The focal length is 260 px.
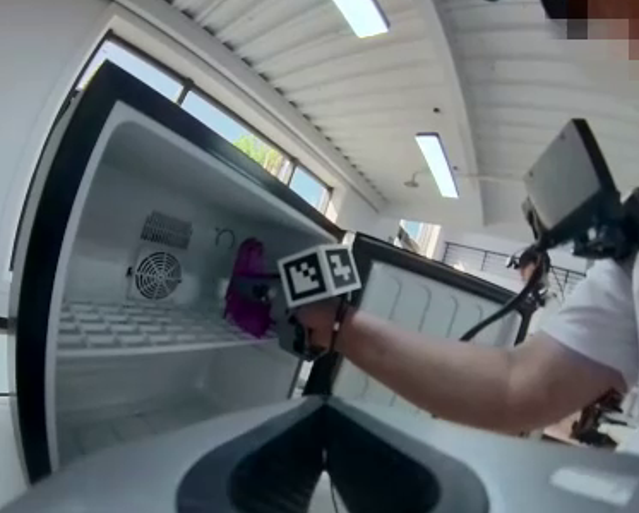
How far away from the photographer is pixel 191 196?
353 mm

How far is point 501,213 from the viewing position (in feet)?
10.445

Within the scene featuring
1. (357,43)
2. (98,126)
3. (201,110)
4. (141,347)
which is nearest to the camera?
(98,126)

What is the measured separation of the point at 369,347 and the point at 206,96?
2.874 m

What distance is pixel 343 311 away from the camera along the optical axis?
33.0 centimetres

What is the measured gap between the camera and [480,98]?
64.23 inches

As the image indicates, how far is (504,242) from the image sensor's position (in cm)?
340.0

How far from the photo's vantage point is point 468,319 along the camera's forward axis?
40.5cm

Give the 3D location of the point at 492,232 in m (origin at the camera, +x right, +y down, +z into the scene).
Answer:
(2.577, -0.394, 3.430)

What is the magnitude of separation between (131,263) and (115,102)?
0.857 feet

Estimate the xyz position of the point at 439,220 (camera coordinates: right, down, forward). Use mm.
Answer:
(1833, -571, 3738)

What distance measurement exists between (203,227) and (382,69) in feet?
6.810

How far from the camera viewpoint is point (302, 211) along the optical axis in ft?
1.021

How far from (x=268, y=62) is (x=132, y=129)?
2.536 metres

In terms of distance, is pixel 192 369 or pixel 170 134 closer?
pixel 170 134

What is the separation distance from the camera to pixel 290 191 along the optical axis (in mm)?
281

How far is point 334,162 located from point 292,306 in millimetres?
3326

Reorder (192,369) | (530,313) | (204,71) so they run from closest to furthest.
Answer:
(530,313), (192,369), (204,71)

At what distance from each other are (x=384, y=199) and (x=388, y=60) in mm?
2783

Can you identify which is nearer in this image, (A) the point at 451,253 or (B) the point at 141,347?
(B) the point at 141,347

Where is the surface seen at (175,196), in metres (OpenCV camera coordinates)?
(-0.212, -0.091, 0.351)

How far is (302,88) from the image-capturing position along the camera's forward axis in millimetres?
2296

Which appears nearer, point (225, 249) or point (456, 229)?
point (225, 249)
